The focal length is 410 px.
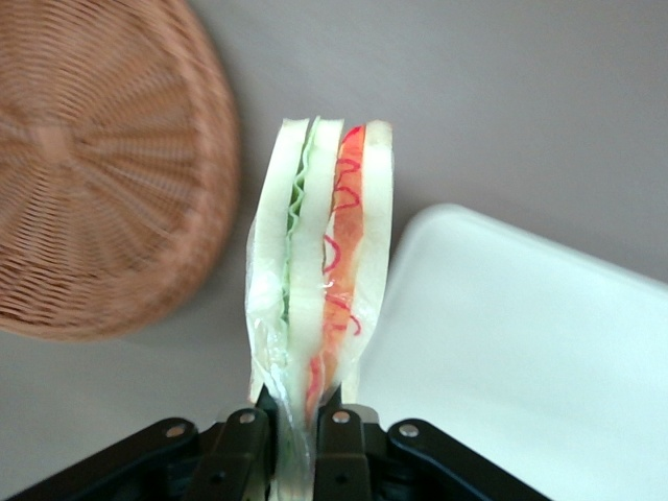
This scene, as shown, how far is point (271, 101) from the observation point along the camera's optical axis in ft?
0.965

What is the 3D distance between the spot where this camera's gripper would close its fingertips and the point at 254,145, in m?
0.201

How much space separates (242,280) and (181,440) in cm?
23.5

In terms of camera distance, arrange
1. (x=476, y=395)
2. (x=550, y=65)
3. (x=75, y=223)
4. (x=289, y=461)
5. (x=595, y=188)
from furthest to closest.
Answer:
(x=476, y=395) > (x=75, y=223) > (x=595, y=188) > (x=550, y=65) > (x=289, y=461)

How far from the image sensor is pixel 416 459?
0.329 ft

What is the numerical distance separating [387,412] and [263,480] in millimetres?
280

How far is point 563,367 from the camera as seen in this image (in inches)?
13.43

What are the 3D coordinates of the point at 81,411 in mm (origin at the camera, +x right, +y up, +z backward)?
(-249, -152, -393)

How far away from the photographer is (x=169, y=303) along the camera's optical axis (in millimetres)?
292

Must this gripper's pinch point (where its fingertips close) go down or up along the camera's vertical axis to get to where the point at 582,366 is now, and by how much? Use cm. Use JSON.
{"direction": "down", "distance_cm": 4.1}

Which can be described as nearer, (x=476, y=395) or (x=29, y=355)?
(x=476, y=395)

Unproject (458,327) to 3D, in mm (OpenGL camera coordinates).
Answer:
(102, -59, -338)

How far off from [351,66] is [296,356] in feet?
0.749

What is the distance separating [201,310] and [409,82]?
24.7cm

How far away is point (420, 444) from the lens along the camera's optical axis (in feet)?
0.339

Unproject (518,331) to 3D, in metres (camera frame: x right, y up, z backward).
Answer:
(0.150, -0.063, -0.335)

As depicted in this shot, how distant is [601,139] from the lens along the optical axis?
0.286 metres

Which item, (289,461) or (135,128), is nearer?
(289,461)

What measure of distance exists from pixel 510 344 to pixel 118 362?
35.1 centimetres

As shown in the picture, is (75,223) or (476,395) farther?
(476,395)

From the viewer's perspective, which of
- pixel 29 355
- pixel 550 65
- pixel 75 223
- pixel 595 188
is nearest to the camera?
pixel 550 65

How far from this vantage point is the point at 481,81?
11.08 inches

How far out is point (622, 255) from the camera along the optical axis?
0.310 meters

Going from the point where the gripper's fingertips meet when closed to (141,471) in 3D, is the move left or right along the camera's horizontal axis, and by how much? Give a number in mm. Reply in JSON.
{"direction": "left", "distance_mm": 35}

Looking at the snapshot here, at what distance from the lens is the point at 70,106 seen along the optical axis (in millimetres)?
298

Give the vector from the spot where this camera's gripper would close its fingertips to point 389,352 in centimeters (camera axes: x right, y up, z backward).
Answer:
(5.8, -3.0, -18.5)

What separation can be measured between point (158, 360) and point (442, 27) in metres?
0.357
